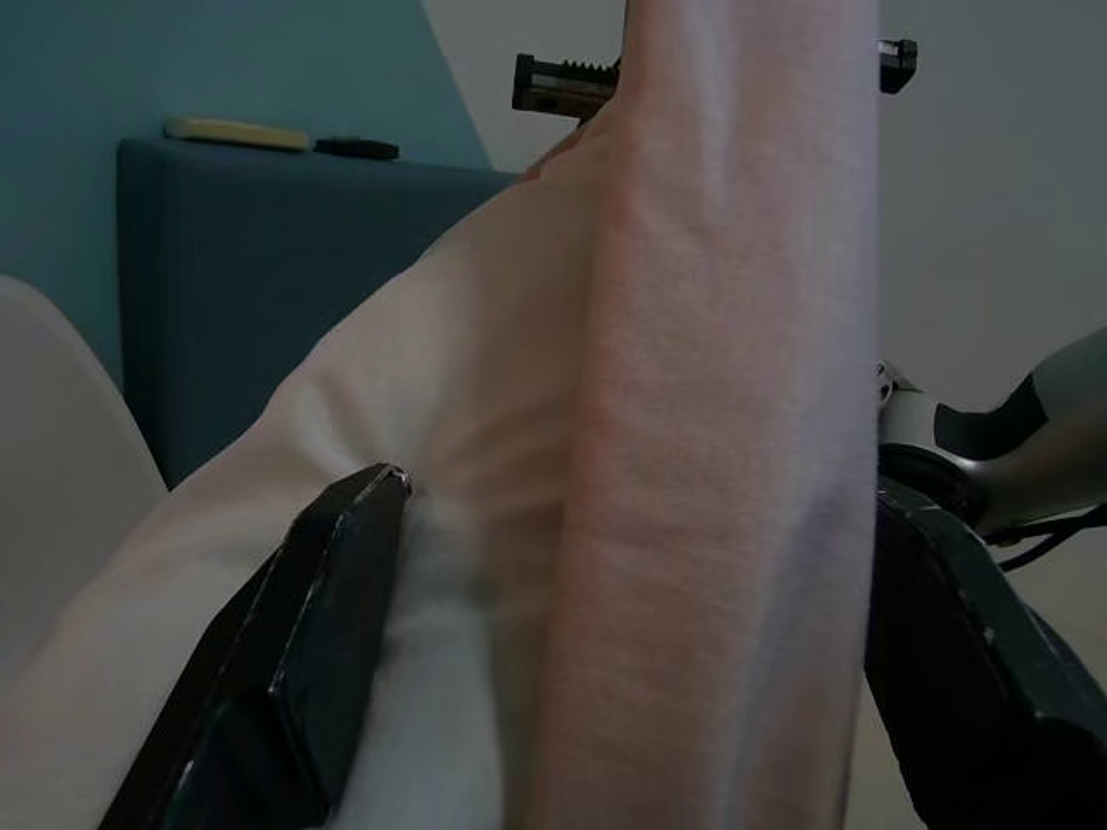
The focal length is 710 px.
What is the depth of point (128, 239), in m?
0.766
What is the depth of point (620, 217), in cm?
8.4
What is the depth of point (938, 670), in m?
0.072
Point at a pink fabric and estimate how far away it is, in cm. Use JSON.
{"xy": [701, 678], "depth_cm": 6.8}
